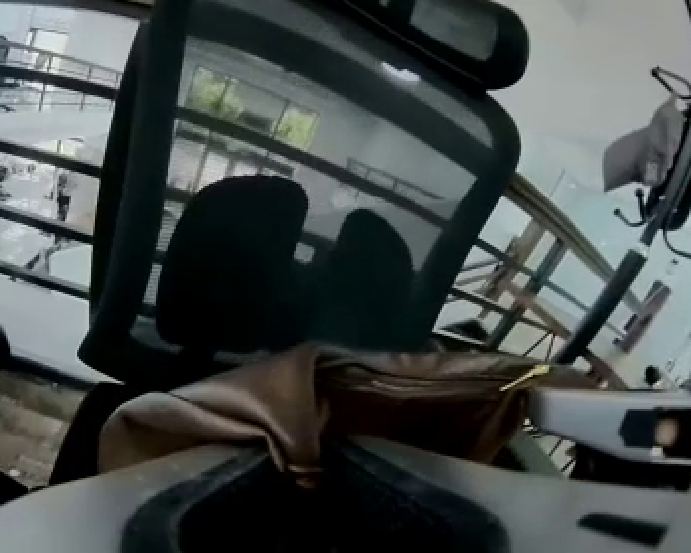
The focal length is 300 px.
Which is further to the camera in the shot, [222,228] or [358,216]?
[358,216]

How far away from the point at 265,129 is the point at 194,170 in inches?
3.37

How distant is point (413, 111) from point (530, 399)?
1.112 feet

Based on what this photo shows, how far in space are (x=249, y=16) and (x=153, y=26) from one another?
0.099 meters

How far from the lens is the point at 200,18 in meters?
0.218

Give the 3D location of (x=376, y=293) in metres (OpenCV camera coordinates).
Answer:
(0.041, 0.022, 0.395)

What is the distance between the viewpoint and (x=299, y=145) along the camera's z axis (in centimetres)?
30.4

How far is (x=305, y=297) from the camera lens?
354 millimetres

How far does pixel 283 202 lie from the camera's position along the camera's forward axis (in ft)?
1.021

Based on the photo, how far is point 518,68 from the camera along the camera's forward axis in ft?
1.120

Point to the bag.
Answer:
[346,394]

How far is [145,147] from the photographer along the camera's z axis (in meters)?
0.229

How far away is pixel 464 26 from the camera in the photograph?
0.335 metres

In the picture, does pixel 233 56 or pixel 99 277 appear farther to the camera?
pixel 99 277

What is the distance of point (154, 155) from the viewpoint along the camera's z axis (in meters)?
0.237

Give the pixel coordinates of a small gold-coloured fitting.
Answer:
[528, 376]

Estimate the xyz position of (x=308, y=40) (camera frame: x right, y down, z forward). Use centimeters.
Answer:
(-3.2, -25.9, 27.5)

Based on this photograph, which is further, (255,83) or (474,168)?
(474,168)

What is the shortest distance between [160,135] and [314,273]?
0.224 metres
